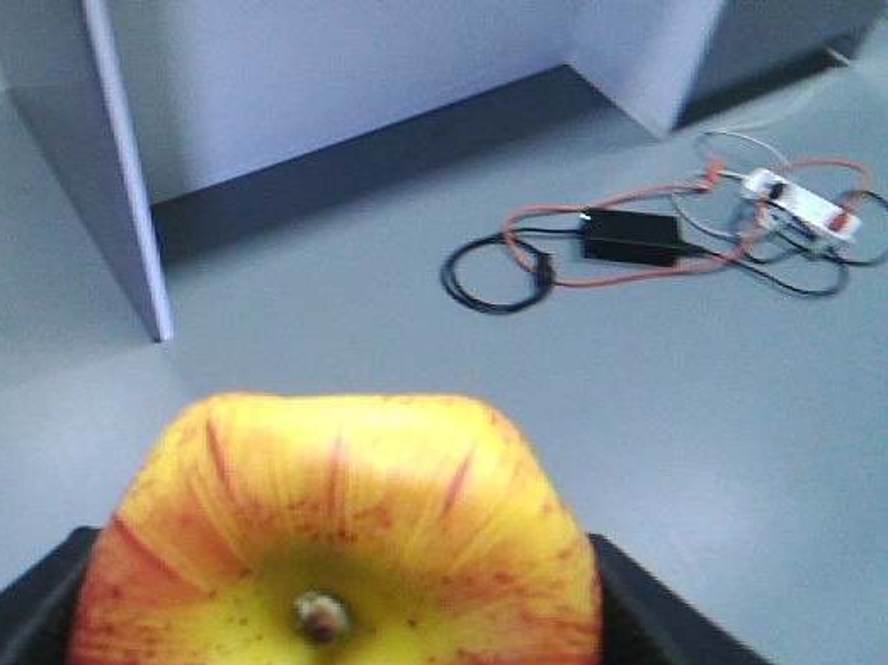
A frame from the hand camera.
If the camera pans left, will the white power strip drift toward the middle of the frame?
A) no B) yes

A)

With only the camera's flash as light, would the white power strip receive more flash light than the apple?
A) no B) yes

A)

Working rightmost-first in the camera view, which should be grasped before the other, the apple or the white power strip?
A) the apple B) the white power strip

B)

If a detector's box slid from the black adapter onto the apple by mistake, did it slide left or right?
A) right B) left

B)

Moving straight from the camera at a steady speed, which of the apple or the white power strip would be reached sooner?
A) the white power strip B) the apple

B)

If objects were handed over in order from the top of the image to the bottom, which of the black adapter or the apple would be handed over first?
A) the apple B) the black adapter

B)

